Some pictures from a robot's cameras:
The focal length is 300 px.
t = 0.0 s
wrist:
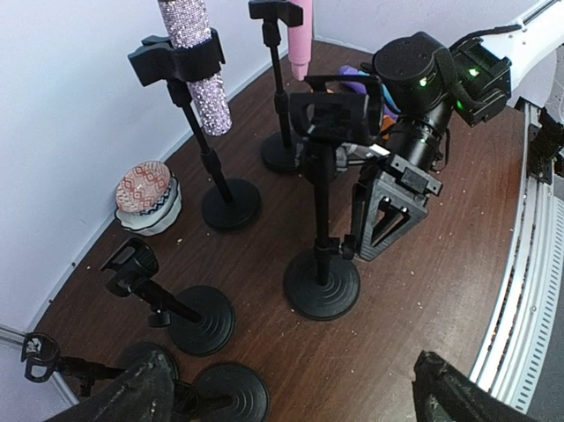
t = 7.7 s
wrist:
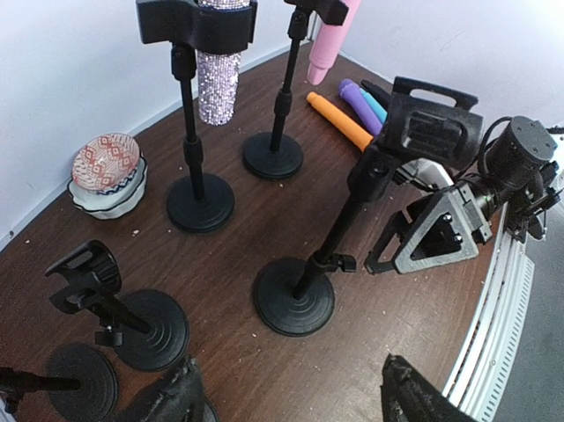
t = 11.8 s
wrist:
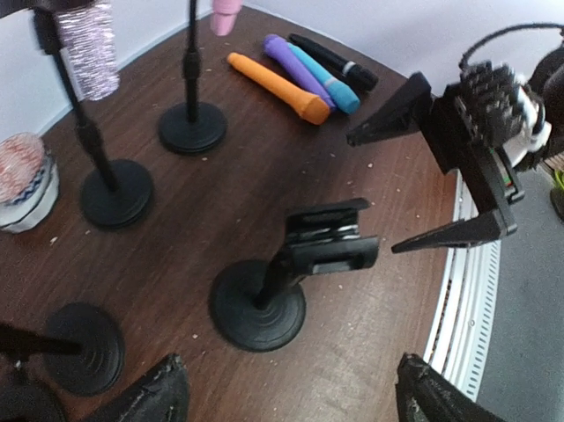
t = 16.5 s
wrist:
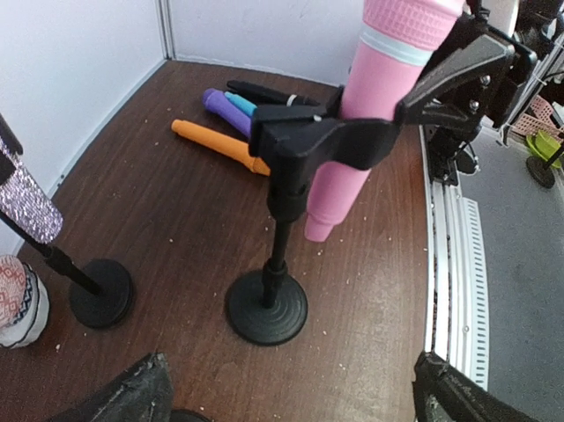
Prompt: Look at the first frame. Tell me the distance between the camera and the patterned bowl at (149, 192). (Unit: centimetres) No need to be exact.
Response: ~54 centimeters

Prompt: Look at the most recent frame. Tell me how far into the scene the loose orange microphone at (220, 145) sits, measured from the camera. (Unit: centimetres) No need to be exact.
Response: ~51 centimeters

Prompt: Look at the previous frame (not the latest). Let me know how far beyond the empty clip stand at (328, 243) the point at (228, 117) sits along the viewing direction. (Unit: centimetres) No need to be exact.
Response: ~31 centimeters

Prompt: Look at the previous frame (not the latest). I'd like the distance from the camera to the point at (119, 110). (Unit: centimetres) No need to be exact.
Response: ~43 centimeters

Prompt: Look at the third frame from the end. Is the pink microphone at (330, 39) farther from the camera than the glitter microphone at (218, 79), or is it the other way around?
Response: The pink microphone

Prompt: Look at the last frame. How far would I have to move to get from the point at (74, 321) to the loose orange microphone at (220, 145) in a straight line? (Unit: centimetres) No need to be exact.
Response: ~39 centimeters

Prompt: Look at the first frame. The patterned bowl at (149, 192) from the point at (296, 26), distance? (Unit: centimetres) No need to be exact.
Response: ~41 centimeters

